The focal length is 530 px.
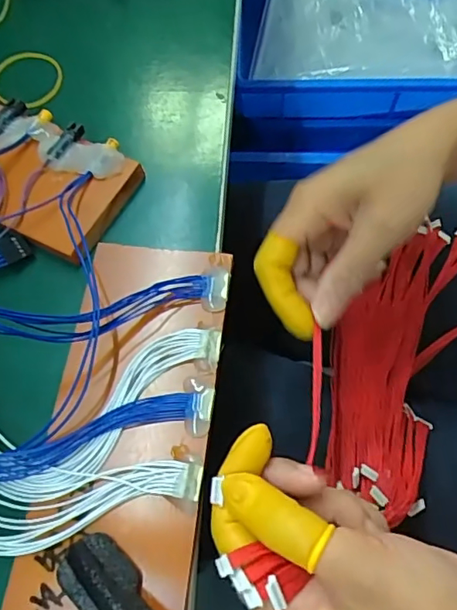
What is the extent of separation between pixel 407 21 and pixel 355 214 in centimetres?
59.1

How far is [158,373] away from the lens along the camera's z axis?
255 mm

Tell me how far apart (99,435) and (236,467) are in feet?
0.209

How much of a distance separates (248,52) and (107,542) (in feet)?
2.399

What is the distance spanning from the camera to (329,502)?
242 mm

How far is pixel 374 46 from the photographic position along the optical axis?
723 mm

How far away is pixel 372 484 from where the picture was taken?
320 mm

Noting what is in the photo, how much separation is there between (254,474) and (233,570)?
4.0 centimetres

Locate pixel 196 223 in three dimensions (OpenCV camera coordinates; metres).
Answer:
(-0.018, -0.047, 0.309)

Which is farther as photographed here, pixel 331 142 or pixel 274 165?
pixel 331 142

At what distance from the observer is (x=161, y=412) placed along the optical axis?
0.812 feet

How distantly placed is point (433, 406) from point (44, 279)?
0.310 meters

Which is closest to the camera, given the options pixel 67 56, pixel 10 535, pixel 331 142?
pixel 10 535

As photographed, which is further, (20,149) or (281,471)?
(20,149)

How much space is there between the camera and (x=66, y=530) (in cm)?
22.7

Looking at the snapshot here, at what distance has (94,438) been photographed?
24.2cm

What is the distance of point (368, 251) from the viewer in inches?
11.63

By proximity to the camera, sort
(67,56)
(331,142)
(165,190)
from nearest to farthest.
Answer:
(165,190) < (67,56) < (331,142)

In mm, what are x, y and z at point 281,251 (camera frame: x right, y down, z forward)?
(31, -31, 304)

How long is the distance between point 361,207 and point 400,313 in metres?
0.137

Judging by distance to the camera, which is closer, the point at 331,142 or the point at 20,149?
the point at 20,149

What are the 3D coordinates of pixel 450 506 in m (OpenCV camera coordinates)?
(0.139, 0.126, 0.330)

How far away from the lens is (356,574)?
0.195 m
